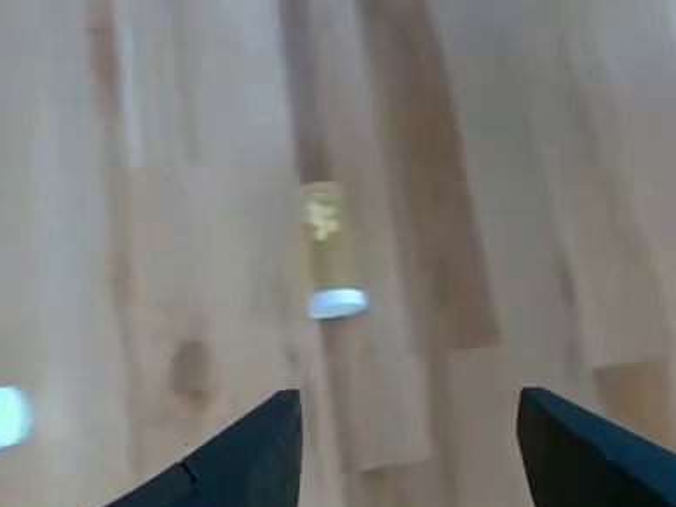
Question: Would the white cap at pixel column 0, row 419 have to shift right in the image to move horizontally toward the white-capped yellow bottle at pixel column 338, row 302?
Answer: Yes.

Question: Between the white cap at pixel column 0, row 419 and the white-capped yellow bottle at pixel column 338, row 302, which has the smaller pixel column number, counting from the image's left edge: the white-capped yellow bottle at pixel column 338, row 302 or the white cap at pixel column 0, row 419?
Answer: The white cap.

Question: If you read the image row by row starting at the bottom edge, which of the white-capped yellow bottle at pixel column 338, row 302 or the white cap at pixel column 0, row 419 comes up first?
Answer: The white cap.

